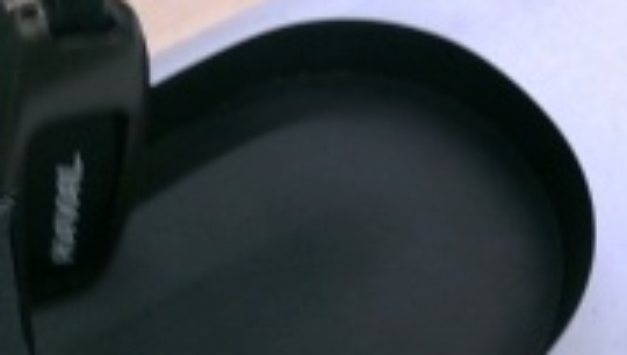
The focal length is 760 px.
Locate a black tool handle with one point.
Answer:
(64, 154)

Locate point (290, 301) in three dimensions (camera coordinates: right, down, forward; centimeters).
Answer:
(-0.8, 4.2, 25.5)

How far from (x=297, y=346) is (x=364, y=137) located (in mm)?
87

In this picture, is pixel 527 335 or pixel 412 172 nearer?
pixel 527 335

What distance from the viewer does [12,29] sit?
0.550 ft

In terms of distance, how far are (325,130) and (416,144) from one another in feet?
0.12

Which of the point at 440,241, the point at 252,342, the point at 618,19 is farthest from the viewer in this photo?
the point at 618,19

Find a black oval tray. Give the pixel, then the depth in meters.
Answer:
(343, 273), 0.260 meters

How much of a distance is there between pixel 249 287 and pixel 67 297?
0.06 meters

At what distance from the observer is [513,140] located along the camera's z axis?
28.6cm

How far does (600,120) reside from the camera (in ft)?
0.99

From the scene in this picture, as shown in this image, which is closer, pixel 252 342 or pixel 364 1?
pixel 252 342

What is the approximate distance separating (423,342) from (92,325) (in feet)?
0.36

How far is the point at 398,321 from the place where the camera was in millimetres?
251

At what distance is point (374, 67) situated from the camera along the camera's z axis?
300mm

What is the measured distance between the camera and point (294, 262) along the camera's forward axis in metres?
0.26

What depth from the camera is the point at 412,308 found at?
0.25 meters

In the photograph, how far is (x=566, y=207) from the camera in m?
0.26

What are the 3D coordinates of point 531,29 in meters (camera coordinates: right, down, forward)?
(0.094, -0.064, 0.328)
